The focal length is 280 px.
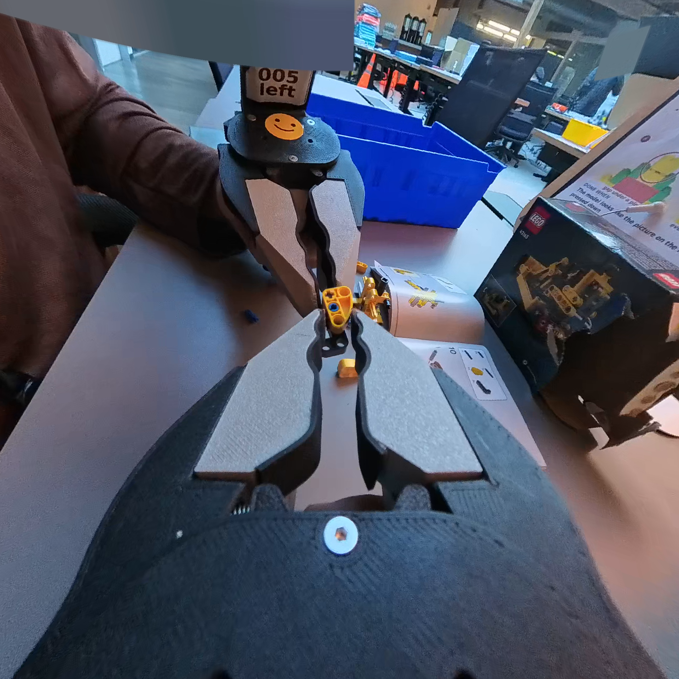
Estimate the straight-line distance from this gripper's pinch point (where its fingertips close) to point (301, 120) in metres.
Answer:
0.149

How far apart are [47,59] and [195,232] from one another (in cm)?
15.8

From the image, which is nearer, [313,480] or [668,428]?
[313,480]

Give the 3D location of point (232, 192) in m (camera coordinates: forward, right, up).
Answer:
(0.167, -0.062, 0.086)

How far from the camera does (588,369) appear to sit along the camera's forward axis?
230 mm

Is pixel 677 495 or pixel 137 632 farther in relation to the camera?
pixel 677 495

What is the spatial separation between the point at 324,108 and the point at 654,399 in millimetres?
555

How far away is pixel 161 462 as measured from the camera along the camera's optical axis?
0.214 ft

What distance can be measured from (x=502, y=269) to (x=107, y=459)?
364 millimetres

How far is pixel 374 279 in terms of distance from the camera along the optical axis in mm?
326

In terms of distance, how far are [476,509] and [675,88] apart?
1.538 feet

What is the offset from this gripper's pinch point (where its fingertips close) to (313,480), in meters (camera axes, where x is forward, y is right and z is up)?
(0.021, -0.015, -0.100)

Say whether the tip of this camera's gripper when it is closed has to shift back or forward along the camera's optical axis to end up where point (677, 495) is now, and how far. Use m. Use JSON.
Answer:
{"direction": "forward", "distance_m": 0.071}

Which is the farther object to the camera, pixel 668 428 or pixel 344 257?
pixel 668 428

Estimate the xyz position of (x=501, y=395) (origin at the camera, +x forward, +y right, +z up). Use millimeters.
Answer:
(249, 142, -49)

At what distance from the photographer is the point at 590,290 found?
8.63 inches

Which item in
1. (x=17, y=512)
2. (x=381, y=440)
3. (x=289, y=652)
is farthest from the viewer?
(x=17, y=512)

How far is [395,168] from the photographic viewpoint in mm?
368

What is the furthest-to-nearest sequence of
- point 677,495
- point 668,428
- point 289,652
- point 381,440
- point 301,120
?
point 668,428 → point 677,495 → point 301,120 → point 381,440 → point 289,652

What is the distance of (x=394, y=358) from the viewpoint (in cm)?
10.0

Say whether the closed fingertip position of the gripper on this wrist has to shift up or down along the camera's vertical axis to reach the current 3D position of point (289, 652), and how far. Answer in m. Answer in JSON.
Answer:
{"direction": "down", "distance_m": 0.056}

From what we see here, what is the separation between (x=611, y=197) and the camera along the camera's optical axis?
11.58 inches

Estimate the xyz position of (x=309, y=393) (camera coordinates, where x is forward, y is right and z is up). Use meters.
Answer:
(0.085, -0.009, -0.016)

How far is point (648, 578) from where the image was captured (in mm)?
179

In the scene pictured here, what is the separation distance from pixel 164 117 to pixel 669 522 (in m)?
3.689

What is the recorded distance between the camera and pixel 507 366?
282 mm

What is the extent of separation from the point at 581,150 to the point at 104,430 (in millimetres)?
2293
